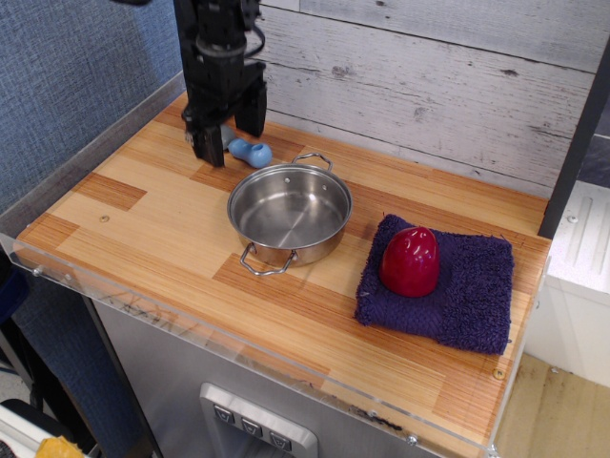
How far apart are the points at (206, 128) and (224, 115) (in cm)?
3.1
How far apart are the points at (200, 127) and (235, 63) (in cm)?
6.0
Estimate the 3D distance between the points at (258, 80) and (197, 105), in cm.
7.4
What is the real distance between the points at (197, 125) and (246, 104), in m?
0.06
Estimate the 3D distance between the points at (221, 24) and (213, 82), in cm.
5.3
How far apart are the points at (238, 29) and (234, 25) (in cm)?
1.1
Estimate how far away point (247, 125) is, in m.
0.55
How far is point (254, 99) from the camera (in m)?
0.52
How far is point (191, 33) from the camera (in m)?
0.47
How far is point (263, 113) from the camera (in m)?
0.54
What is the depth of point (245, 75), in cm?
50.8
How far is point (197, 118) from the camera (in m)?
0.48
